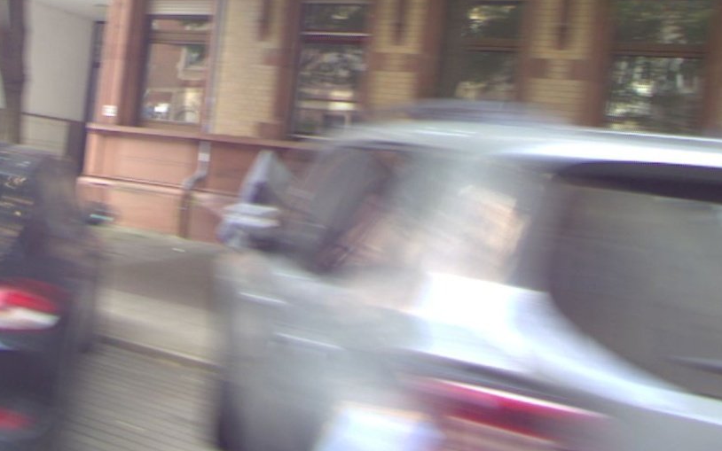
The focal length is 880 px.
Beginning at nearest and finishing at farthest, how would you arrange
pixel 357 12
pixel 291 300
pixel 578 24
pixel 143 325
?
1. pixel 291 300
2. pixel 143 325
3. pixel 578 24
4. pixel 357 12

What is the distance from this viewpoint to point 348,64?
17.7 meters

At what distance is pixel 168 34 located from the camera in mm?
13366

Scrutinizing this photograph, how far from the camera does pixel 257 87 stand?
40.4 feet

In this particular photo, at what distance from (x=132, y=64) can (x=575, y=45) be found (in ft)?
21.4

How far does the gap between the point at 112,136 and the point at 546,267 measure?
12513 mm

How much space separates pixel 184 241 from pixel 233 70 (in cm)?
247

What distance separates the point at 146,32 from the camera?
13458 mm

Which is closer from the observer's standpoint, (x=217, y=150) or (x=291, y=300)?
(x=291, y=300)

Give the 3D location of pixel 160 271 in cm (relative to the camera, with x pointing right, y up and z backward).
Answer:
(-221, -50, -948)

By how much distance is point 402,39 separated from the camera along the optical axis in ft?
38.1

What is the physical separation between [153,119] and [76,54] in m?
3.62

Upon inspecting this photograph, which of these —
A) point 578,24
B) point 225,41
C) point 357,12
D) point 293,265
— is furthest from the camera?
point 357,12

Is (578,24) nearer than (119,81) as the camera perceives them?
Yes

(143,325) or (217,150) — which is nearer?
(143,325)

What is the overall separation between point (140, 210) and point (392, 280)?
11377mm

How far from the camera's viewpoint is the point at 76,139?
17.3 meters

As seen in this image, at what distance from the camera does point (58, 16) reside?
1623cm

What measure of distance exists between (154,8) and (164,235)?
358cm

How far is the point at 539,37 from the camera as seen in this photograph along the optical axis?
11018 mm

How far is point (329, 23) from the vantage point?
49.5ft

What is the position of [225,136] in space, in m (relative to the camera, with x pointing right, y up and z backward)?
(-1.95, 1.22, -12.42)

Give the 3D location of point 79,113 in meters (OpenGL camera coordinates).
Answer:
(-5.76, 2.20, -17.24)
